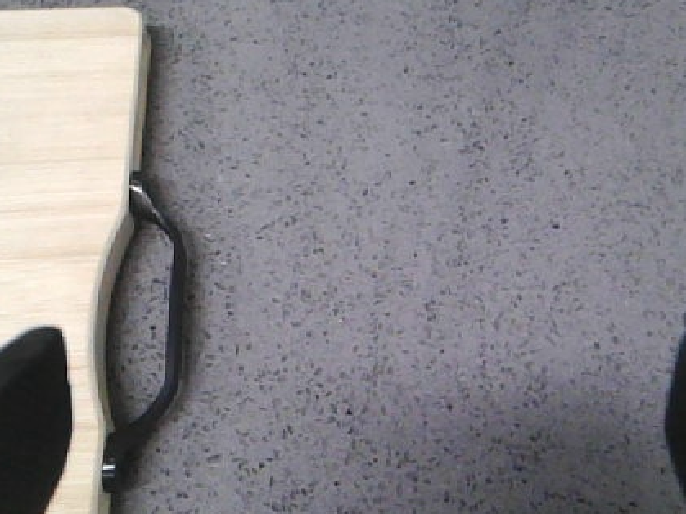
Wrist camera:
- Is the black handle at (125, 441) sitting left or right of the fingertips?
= left
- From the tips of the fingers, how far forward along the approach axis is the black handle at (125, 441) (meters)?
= 0.112
